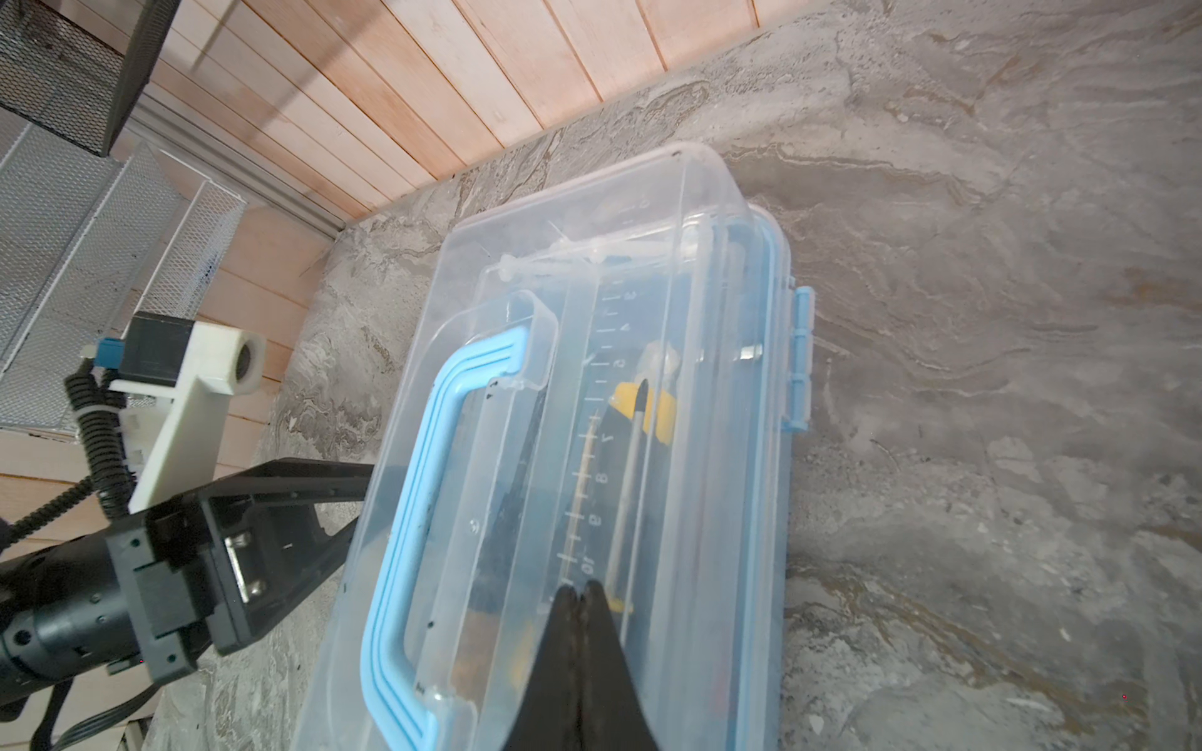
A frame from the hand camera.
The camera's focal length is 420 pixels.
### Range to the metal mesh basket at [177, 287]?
~20.9 inches

